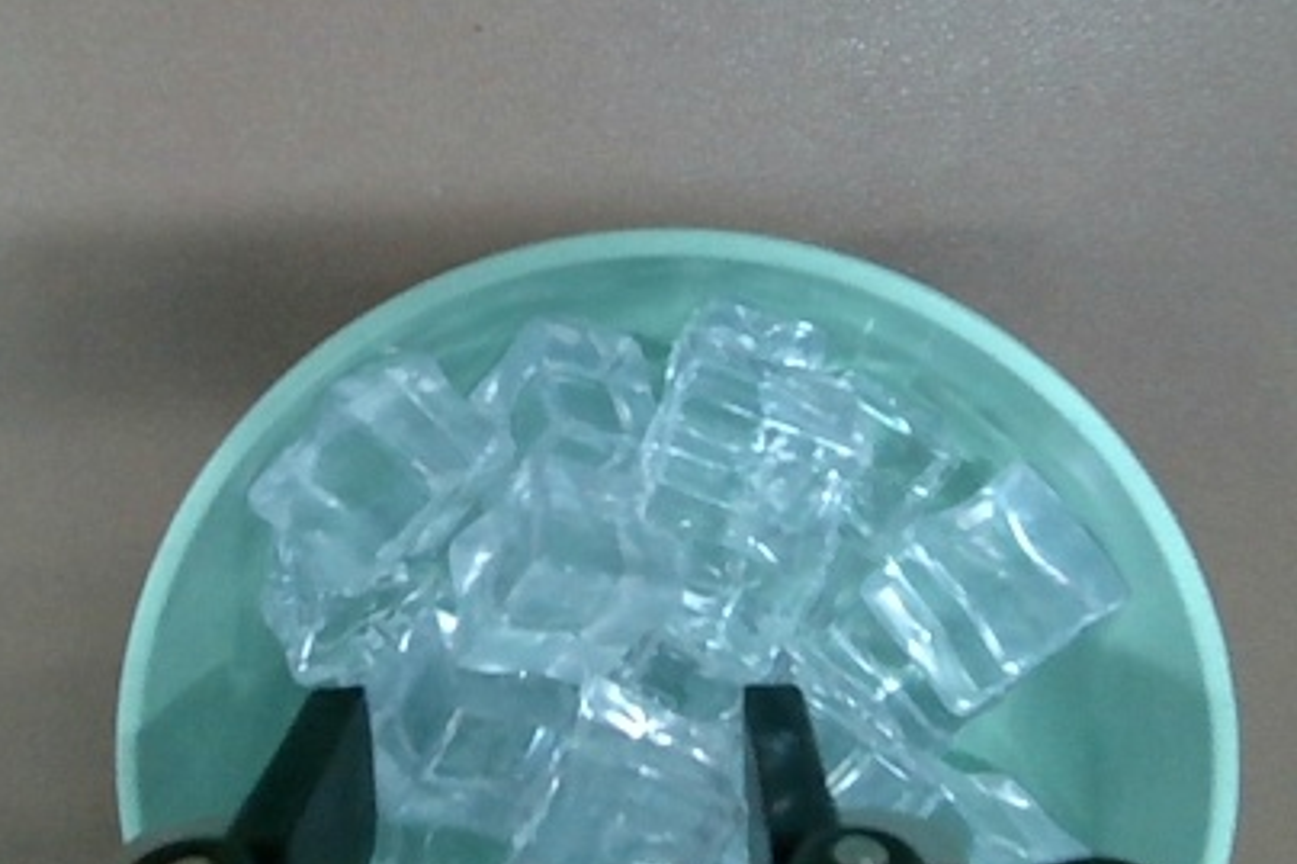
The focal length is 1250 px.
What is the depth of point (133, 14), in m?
0.192
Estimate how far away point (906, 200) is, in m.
0.193
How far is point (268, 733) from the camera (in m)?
0.167
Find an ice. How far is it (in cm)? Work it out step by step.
Pixel: (563, 579)
Edge pixels: (481, 669), (625, 505)
Apparent span = sqrt((625 - 481)^2 + (669 - 505)^2) = 218 px
Real span: about 2.9 cm
Depth = focal length * real span / apparent span = 1250 * 2.9 / 218 = 16.6 cm
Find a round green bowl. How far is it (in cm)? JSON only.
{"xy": [1122, 733], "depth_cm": 15.7}
